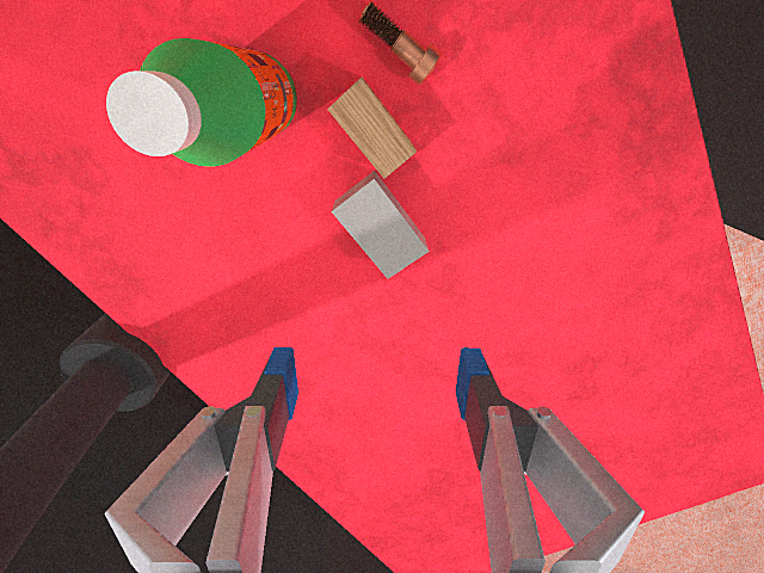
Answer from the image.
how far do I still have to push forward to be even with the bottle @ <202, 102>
I'd say 0.049 m.
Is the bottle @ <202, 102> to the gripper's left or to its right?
Left, judging by the image.
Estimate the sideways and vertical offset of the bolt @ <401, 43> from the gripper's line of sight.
0.016 m right and 0.130 m up.
